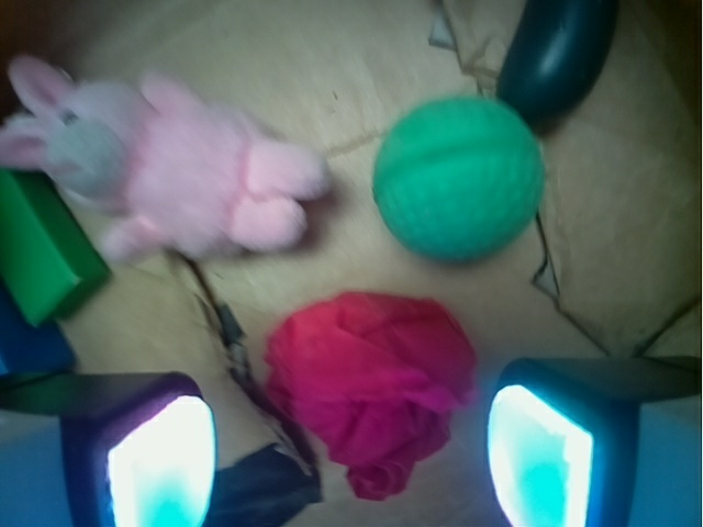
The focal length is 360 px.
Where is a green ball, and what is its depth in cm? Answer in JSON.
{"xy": [458, 179], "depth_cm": 7.3}
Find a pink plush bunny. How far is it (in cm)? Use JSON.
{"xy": [188, 165], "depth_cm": 8.8}
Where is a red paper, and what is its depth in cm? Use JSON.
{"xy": [372, 387], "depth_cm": 6.7}
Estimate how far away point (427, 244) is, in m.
0.083
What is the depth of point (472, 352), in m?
0.082
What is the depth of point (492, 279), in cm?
10.7
